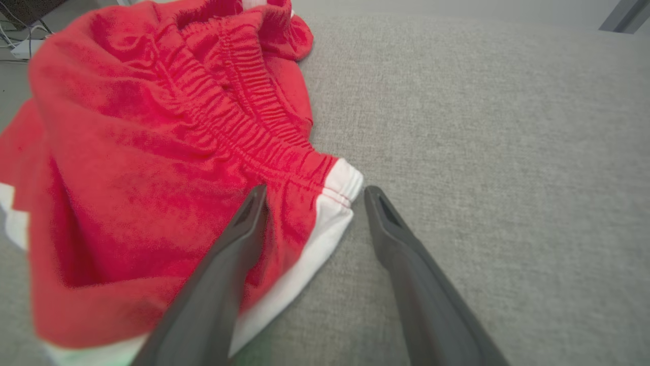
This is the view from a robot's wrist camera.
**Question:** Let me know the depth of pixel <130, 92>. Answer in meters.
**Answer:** The camera is 0.113 m from pixel <130, 92>.

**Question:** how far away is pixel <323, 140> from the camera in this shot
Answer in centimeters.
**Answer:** Somewhere near 12.8 cm.

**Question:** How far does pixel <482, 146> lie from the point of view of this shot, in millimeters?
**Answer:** 117 mm, roughly.

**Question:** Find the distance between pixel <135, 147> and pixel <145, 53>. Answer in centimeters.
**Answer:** It comes to 6.3 cm.

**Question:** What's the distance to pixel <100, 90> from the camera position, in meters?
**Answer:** Maybe 0.105 m.

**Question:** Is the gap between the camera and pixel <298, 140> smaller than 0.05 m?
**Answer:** No.

